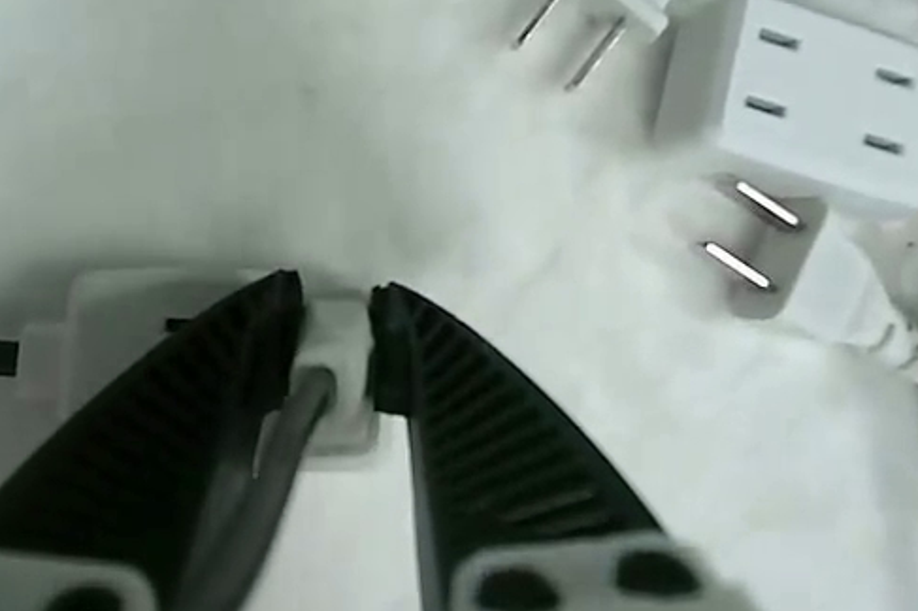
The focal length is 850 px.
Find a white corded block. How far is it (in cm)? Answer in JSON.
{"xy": [786, 97], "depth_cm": 13.6}
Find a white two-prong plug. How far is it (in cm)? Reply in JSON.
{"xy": [807, 280], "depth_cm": 14.2}
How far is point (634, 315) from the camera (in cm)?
14.8
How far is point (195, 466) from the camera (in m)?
0.092
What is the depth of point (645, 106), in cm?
15.1
